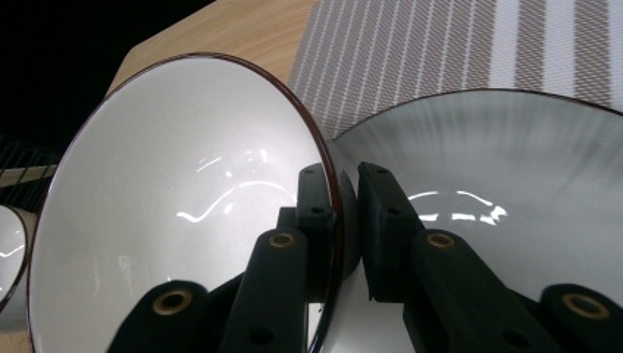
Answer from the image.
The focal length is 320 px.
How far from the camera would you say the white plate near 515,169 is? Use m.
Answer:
0.129 m.
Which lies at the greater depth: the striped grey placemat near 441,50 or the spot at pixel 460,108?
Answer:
The striped grey placemat near 441,50.
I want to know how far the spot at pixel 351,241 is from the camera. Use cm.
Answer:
8.9 cm.
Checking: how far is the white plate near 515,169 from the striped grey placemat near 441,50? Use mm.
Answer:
92 mm.
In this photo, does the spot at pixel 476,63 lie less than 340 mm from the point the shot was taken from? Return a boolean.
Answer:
True
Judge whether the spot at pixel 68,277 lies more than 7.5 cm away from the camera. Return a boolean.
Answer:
True
